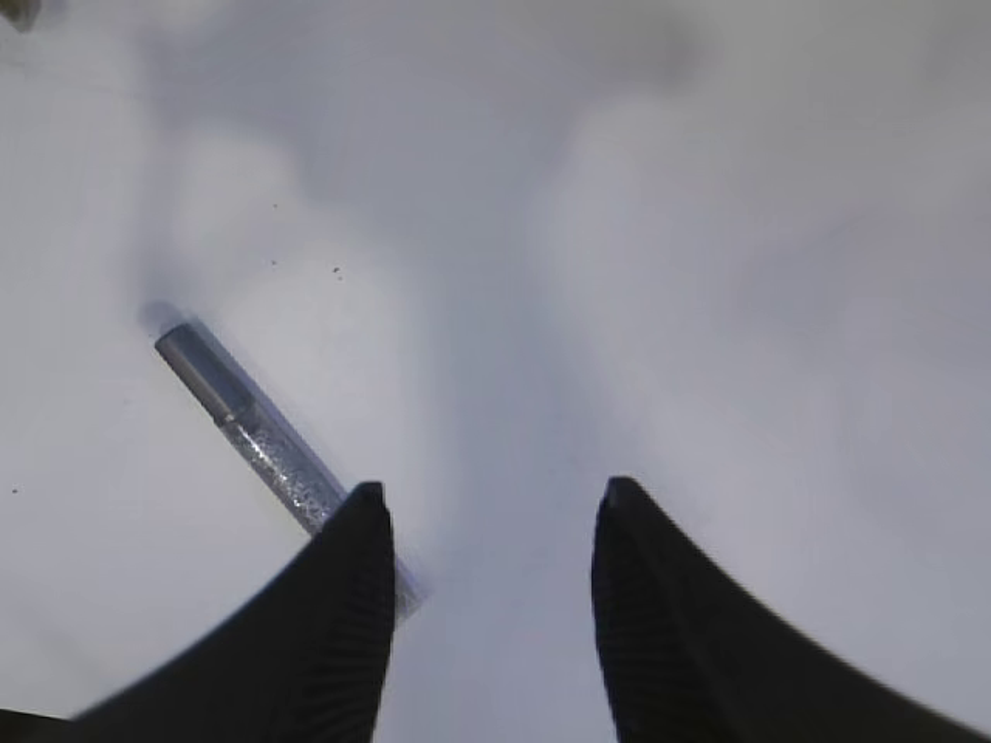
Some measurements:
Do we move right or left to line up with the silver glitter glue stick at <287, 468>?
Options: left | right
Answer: left
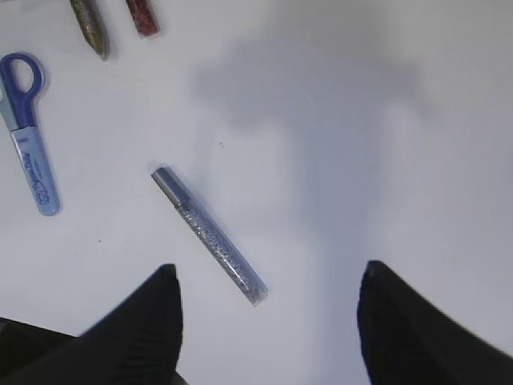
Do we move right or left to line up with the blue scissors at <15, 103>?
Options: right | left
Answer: left
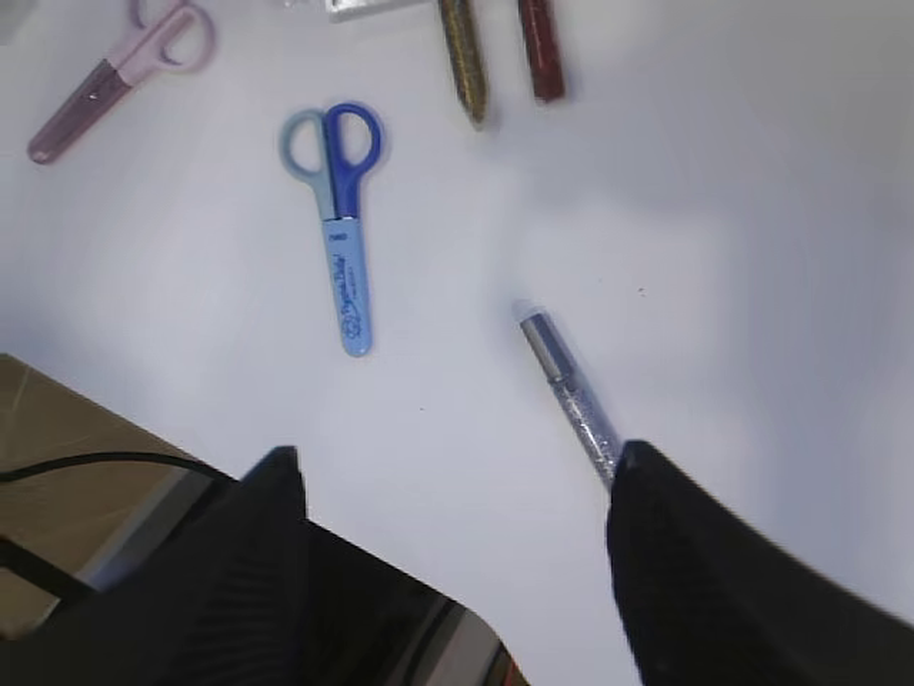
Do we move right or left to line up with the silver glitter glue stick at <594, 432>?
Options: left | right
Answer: right
